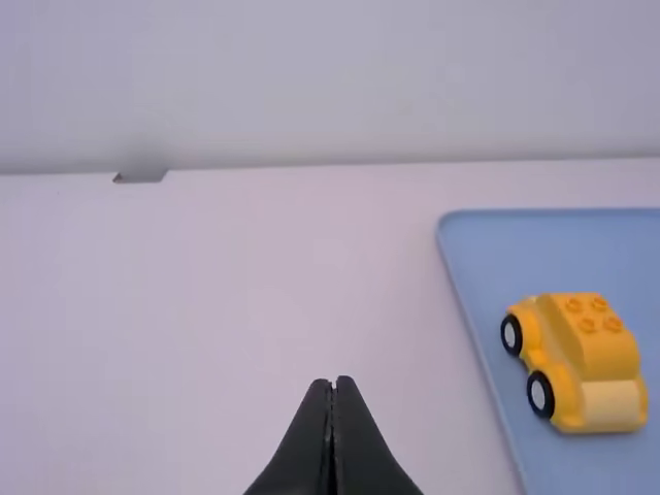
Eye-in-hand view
1. Find the difference in distance from the camera, pixel column 173, row 98 versus the taxi at column 593, row 345. Round it. Say it as you would aloud.
twenty-eight centimetres
2. Quick sanity check: the blue tray at column 459, row 232 more than 70 centimetres out from the camera? Write 1 for yes and 0 for no.
0
3. Could you tell me how far apart pixel column 480, row 458 and pixel column 59, row 338 really are? Round it. Say it as you would aloud.
thirty-two centimetres
4. Which one is more in the foreground, pixel column 480, row 458 or pixel column 449, row 389?
pixel column 480, row 458
5. Pixel column 59, row 338 is how far from the camera? Round it. Say it as you would aloud.
thirty-two centimetres
